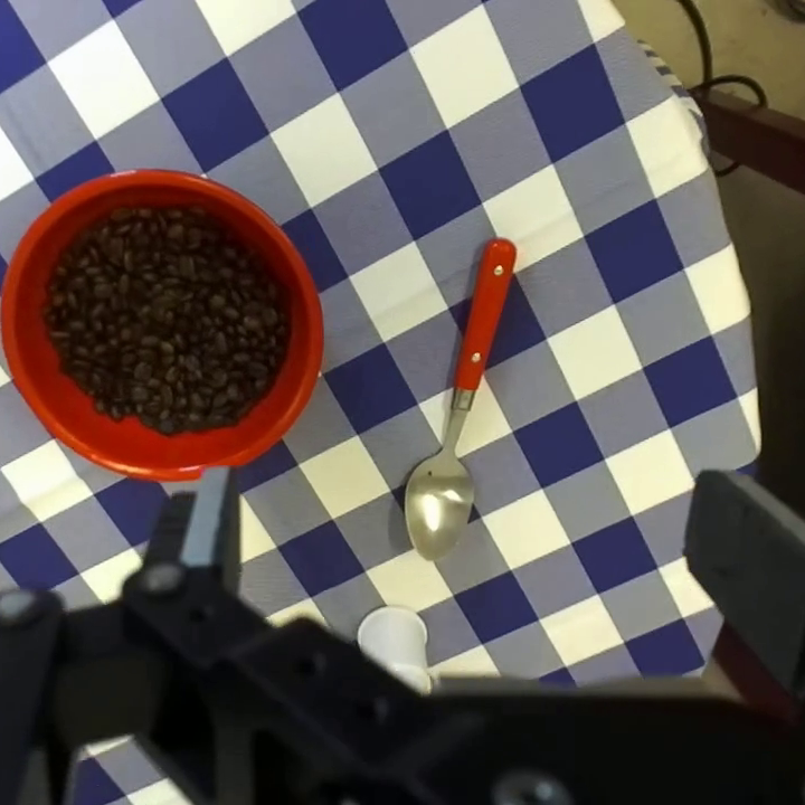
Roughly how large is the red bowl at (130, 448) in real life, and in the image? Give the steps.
Real size ≈ 16.3 cm
Edges: (1, 325), (321, 325)
Size in pixels = 321 - 1 = 320 px
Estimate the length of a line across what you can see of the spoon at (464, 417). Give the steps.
Real size ≈ 17.8 cm
Edges: (420, 553), (514, 267)
Size in pixels = sqrt((514 - 420)^2 + (553 - 267)^2) = 301 px
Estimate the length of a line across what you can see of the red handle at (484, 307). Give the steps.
Real size ≈ 8.8 cm
Edges: (461, 389), (504, 239)
Size in pixels = sqrt((504 - 461)^2 + (389 - 239)^2) = 156 px
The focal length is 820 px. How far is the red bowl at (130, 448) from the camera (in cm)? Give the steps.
Distance from the camera = focal length * real size / size in pixels = 820 * 16.3 / 320 = 41.8 cm
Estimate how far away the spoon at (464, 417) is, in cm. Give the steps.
Distance from the camera = focal length * real size / size in pixels = 820 * 17.8 / 301 = 48.5 cm
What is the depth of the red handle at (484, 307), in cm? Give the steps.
Distance from the camera = focal length * real size / size in pixels = 820 * 8.8 / 156 = 46.3 cm
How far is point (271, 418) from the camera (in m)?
0.45
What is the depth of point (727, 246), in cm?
45.1
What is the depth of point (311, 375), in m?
0.43
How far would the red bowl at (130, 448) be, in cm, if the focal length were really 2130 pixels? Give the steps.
Distance from the camera = focal length * real size / size in pixels = 2130 * 16.3 / 320 = 108.5 cm
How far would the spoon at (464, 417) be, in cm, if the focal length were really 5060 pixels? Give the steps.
Distance from the camera = focal length * real size / size in pixels = 5060 * 17.8 / 301 = 299.2 cm
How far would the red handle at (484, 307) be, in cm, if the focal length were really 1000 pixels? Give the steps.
Distance from the camera = focal length * real size / size in pixels = 1000 * 8.8 / 156 = 56.4 cm
